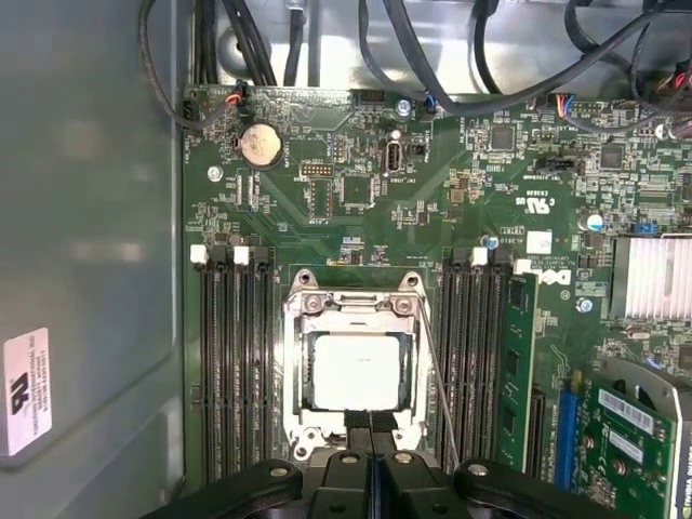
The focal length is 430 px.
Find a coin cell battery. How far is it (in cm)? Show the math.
Location: (257, 143)
Edge pixels: (245, 130), (275, 159)
Span in pixels = sqrt((275 - 245)^2 + (159 - 130)^2) = 42 px
Real span ≈ 2.1 cm
Distance = focal length * real span / span in pixels = 430 * 2.1 / 42 = 21.5 cm
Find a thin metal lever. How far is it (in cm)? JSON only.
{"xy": [437, 380], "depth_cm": 23.0}
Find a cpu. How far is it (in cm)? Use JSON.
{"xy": [356, 370], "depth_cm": 22.2}
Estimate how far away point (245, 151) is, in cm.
21.4
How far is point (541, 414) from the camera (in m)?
0.23
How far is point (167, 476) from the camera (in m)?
0.22
